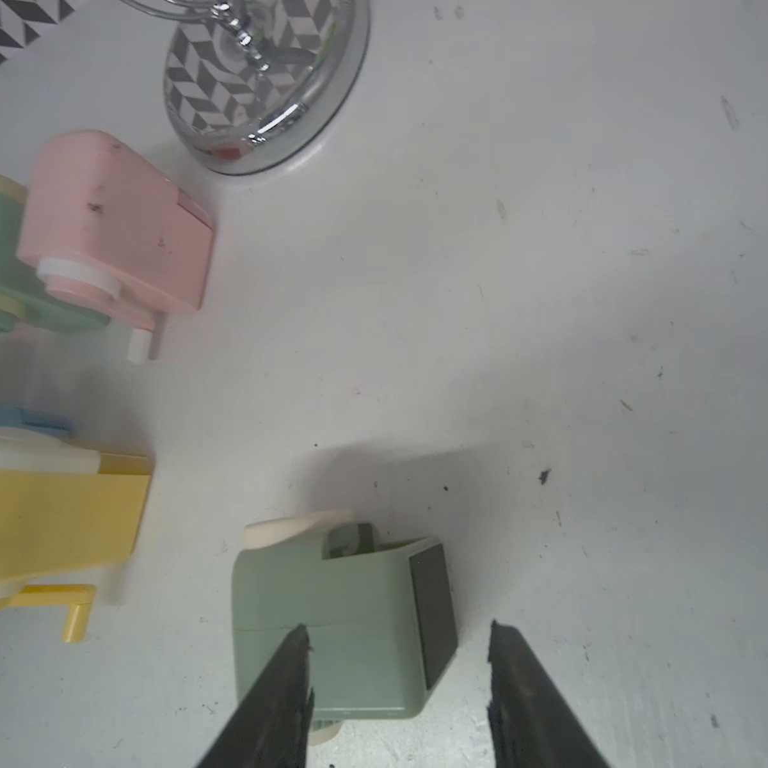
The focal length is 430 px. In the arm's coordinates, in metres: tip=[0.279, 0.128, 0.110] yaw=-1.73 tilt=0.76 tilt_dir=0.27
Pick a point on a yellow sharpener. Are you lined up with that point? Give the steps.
Yellow sharpener: at (36, 502)
Going straight down, the gripper lands at: (461, 569)
Offset right in the image ≈ -0.198 m
Offset up in the image ≈ 0.024 m
Image right, in the arm's axes = (cos(yaw), sin(yaw)) = (cos(-1.73), sin(-1.73)) = (-0.159, -0.987)
Image up, in the arm's axes = (-sin(yaw), cos(yaw)) = (0.987, -0.159)
Move = offset right * image right + offset up * image up = -0.198 * (-0.159, -0.987) + 0.024 * (0.987, -0.159) = (0.055, 0.192) m
New position = tip + move = (0.279, 0.128) + (0.055, 0.192) = (0.334, 0.320) m
Distance to move = sqrt(0.055^2 + 0.192^2) = 0.200 m
Lined up (within 0.02 m)? 0.200 >= 0.02, so no
